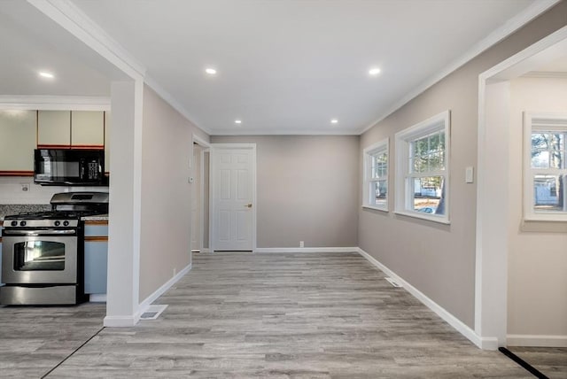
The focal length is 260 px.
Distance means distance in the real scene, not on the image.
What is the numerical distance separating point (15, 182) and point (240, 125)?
3.40m

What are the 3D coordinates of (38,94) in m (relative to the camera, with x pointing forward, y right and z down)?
(3.31, -3.12, -1.21)

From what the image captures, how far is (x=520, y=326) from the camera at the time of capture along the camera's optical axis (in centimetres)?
226

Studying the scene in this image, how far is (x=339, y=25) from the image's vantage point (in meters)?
1.92

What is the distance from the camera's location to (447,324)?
8.27 ft

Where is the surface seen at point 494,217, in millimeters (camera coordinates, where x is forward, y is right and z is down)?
(2129, 1731, 229)

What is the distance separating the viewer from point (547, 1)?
1624 mm

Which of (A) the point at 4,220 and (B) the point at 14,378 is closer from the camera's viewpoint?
(B) the point at 14,378

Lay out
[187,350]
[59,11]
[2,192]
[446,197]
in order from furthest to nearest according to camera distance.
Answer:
[2,192] > [446,197] > [187,350] > [59,11]

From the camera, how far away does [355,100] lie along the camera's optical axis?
3.58 metres

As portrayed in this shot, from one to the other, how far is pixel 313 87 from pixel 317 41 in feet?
3.20

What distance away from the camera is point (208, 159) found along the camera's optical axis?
18.3 feet

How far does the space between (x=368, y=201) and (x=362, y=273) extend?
157 cm

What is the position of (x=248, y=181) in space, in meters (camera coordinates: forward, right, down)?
(5.54, -0.75, -0.16)

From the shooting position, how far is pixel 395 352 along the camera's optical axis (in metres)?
2.10

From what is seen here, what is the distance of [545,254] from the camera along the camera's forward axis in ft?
7.40

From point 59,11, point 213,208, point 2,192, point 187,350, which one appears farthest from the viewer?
point 213,208

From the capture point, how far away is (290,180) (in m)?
5.50

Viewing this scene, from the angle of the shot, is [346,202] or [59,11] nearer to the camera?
[59,11]

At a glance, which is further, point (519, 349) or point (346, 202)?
point (346, 202)

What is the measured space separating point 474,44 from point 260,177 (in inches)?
159

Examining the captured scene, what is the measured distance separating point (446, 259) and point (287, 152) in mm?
3607

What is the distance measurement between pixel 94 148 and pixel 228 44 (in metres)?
2.49
